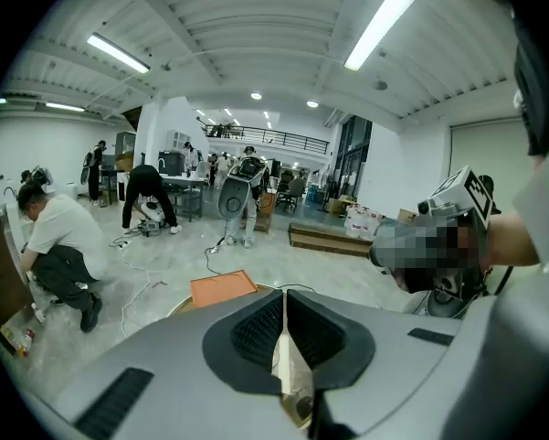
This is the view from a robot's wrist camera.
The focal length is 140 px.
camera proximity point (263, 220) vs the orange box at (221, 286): The orange box at (221, 286).
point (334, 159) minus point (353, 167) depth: 1.33 m.
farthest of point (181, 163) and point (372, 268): Point (181, 163).
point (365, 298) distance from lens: 1.23 m.
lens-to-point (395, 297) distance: 1.21 m.
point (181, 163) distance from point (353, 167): 5.80 m.
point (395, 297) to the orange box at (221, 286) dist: 1.97 m.
